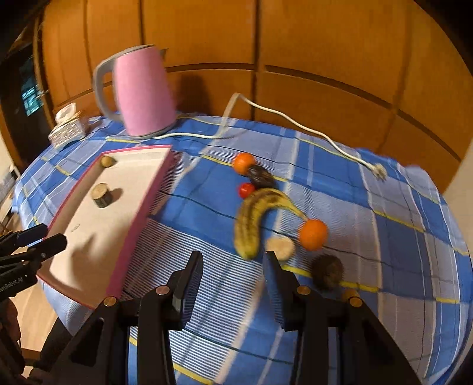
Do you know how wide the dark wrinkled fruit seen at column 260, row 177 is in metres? 0.046 metres.
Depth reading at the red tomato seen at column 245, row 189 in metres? 0.264 metres.
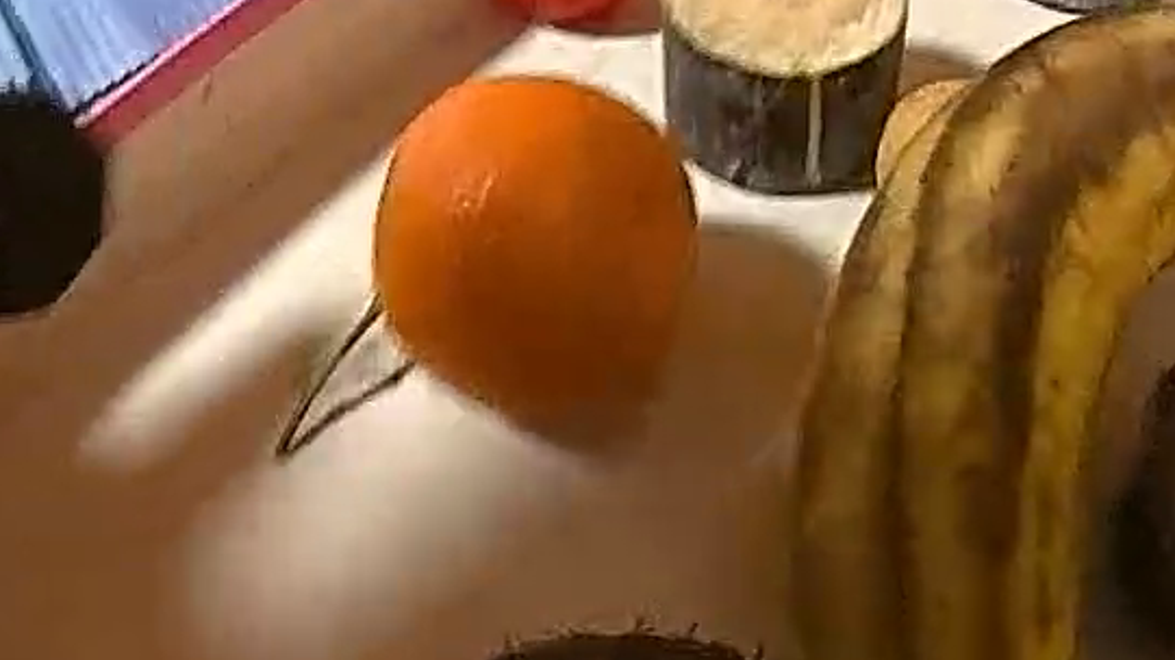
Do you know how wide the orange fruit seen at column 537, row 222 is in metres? 0.037 metres.
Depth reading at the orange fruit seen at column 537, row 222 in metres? 0.143 metres.
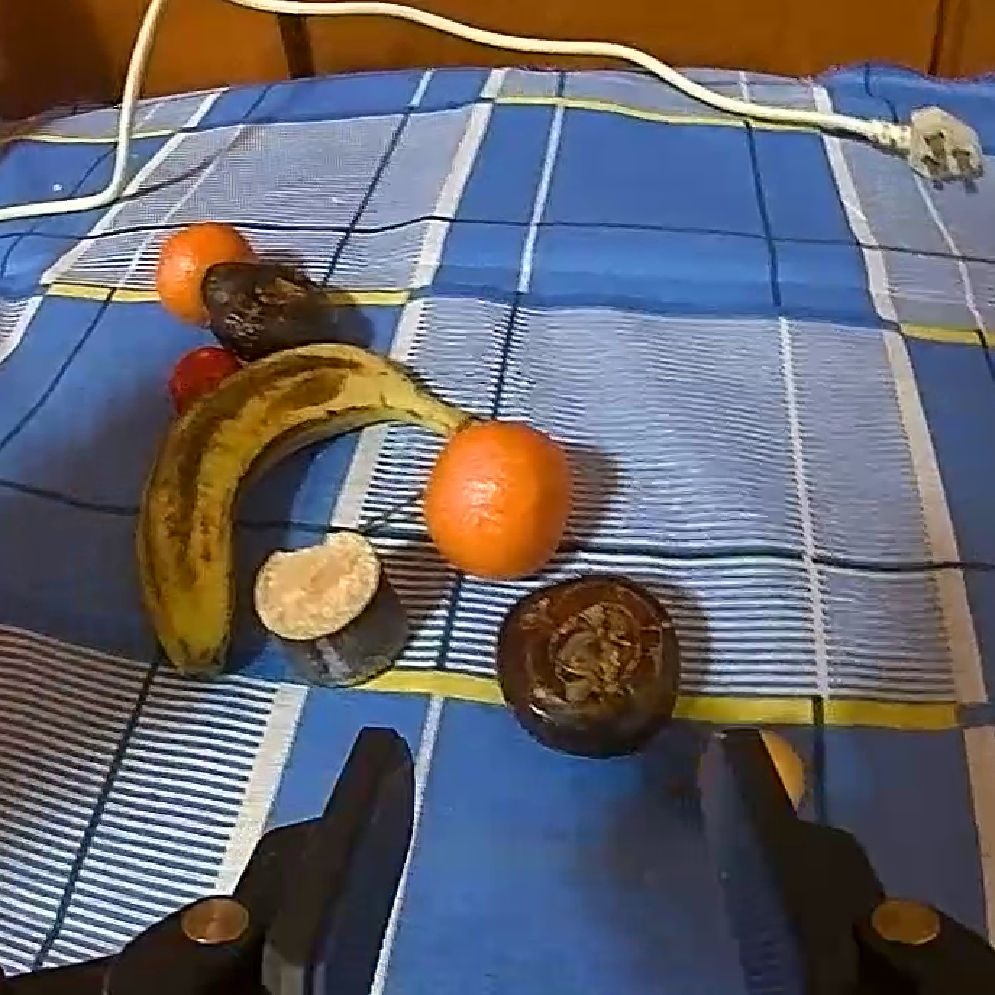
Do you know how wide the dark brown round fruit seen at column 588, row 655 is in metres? 0.042 metres.
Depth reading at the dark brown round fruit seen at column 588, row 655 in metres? 0.197 metres.
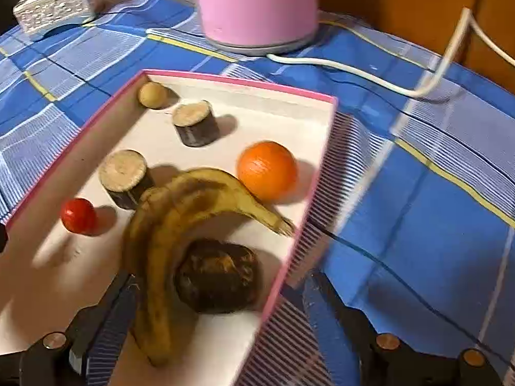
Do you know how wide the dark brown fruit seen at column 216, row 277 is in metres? 0.044 metres.
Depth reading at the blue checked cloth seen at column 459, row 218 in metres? 0.190 metres.
